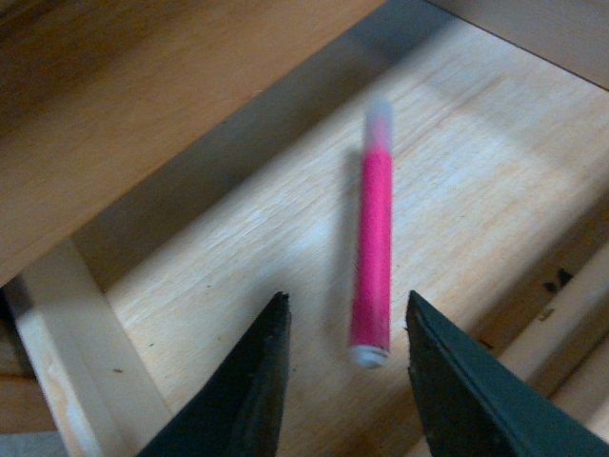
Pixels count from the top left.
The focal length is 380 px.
left or right to line up w/ the drawer @ 131,311? Reply in plain English. -> Pretty sure it's left.
how far forward must the claw go to be level with the drawer @ 131,311
Reply in plain English. -> Something like 10.3 cm.
